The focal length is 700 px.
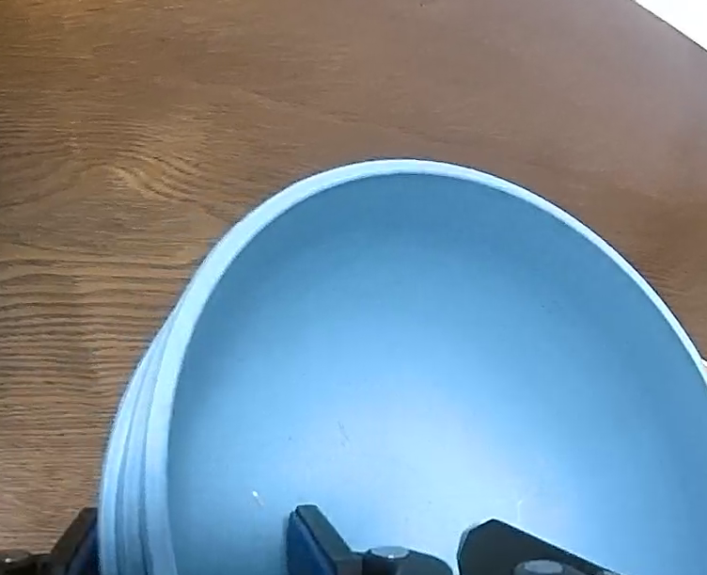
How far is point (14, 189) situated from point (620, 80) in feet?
1.842

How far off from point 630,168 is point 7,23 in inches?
18.19

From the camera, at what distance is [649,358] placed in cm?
17.2

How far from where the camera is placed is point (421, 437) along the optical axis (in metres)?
0.184

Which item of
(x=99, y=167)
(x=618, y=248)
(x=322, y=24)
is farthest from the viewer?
(x=618, y=248)

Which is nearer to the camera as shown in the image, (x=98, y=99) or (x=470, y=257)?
(x=470, y=257)

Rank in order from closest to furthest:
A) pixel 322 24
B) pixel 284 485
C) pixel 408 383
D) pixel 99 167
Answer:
pixel 284 485 < pixel 408 383 < pixel 99 167 < pixel 322 24

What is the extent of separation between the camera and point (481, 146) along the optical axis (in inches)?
17.31

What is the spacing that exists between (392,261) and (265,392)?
0.144ft

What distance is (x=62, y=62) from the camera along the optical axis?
0.309 metres

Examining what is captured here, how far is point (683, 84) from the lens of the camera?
73.1 cm

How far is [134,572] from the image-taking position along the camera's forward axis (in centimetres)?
9.1

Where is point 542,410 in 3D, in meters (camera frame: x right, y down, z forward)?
(0.053, 0.032, 0.187)

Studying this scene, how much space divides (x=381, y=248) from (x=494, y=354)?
0.148ft

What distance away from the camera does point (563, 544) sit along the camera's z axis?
179 millimetres

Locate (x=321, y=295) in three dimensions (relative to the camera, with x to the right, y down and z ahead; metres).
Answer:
(-0.008, 0.002, 0.165)

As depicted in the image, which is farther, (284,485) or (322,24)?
(322,24)

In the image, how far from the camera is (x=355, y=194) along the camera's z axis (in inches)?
5.80

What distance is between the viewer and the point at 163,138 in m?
0.315

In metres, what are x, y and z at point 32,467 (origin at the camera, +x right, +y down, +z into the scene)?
(-0.109, 0.062, 0.218)

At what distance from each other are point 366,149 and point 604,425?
0.238 metres

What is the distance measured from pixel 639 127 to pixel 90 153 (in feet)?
1.617

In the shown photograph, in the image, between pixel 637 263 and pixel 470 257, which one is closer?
pixel 470 257
